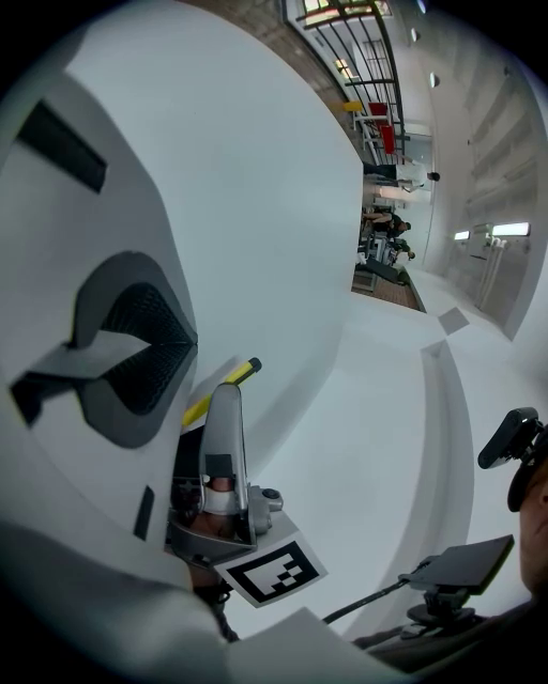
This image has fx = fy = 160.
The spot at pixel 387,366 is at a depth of 0.905 meters.
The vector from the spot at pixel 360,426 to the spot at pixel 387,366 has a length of 0.506 meters.
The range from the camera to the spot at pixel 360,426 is 0.623 meters.
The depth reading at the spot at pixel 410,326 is 1.089 meters.
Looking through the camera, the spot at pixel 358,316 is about 1.312 meters away.
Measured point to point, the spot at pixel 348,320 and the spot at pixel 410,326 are 0.534 meters apart.
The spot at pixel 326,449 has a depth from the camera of 0.563 meters.
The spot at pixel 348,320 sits 1.342 meters from the camera.
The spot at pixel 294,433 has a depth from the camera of 0.633 meters.
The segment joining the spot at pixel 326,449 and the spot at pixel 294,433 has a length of 0.148 meters.
